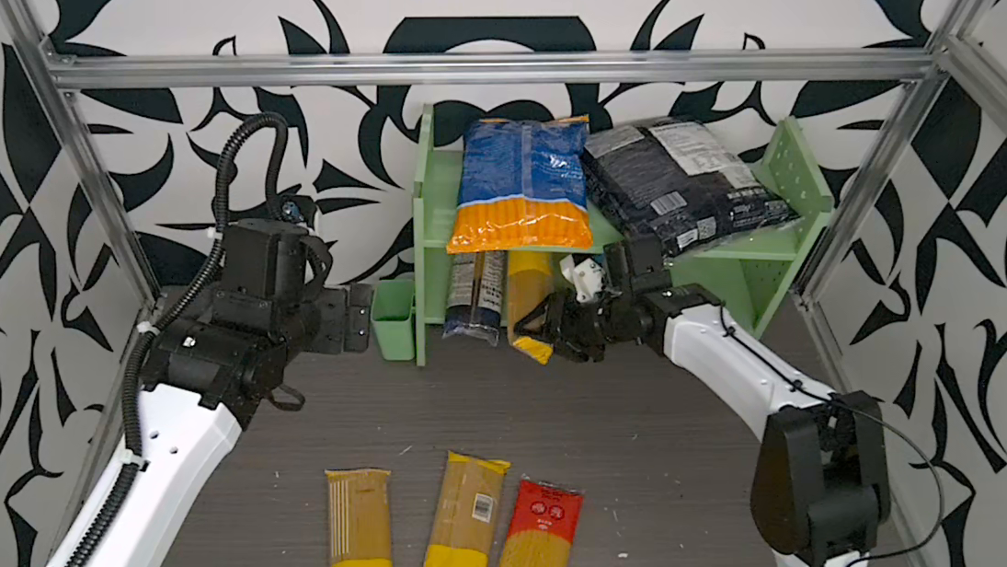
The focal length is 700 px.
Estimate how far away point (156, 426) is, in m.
0.466
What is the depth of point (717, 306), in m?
0.718
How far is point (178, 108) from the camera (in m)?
1.009
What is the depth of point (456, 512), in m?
0.936
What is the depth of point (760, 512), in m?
0.611
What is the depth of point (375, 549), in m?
0.904
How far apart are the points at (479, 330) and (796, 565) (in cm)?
51.1
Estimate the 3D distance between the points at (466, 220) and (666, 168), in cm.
27.3
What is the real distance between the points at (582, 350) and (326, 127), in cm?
50.8
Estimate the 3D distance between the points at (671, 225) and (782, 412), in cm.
34.4
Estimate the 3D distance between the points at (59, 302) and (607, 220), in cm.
78.7
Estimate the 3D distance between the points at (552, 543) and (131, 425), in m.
0.596
